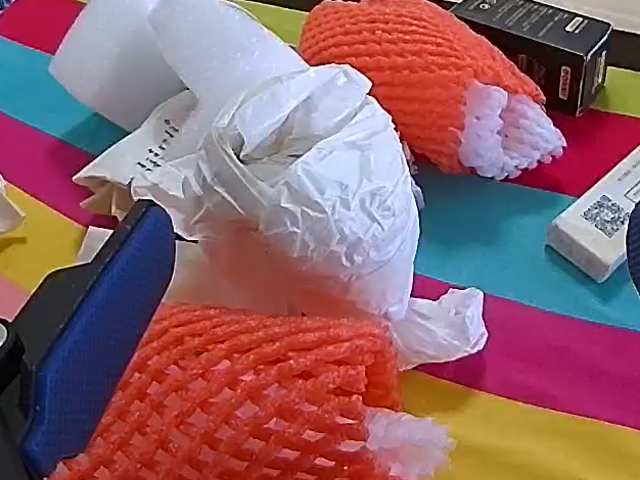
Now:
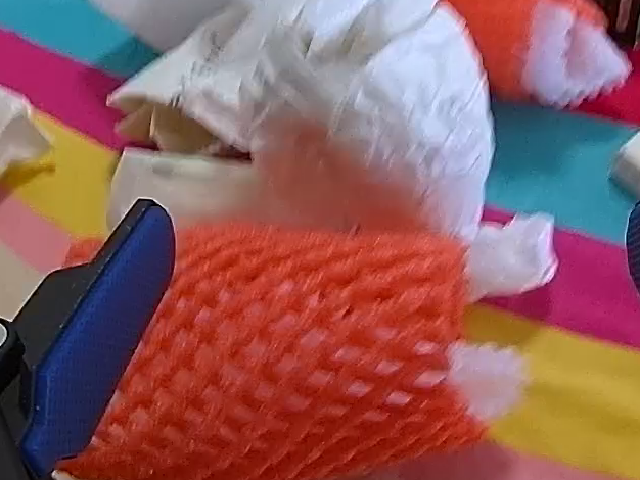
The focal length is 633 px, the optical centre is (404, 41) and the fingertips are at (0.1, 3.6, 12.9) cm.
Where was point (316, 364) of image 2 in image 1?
[250, 432]
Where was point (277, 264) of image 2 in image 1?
[216, 344]
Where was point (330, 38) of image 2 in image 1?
[261, 140]
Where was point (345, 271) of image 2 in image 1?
[273, 352]
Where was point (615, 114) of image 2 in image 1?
[553, 185]
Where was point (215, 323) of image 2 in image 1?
[163, 395]
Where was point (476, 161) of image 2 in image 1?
[400, 247]
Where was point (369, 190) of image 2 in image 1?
[299, 277]
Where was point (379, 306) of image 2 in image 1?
[303, 384]
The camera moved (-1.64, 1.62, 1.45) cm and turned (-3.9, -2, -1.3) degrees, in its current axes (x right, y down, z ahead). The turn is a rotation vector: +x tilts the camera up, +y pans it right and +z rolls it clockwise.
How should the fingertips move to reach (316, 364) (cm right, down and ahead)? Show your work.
Same point in image 1: (250, 432)
Lens distortion: too large to triangulate
Depth by eye ≈ 12.0 cm
Right of the camera ≈ -1.8 cm
Down from the camera ≈ 6.8 cm
Offset = (right, down, depth) - fingertips = (-1.8, 6.8, 12.0) - (0.1, 3.6, 12.9) = (-1.9, 3.2, -0.9) cm
Between the fingers? no
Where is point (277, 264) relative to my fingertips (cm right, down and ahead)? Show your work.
Same point in image 1: (216, 344)
Lens distortion: too large to triangulate
Depth by eye ≈ 13.5 cm
Right of the camera ≈ -2.9 cm
Down from the camera ≈ 5.0 cm
Offset = (right, down, depth) - fingertips = (-2.9, 5.0, 13.5) - (0.1, 3.6, 12.9) = (-3.0, 1.4, 0.6) cm
Between the fingers? maybe
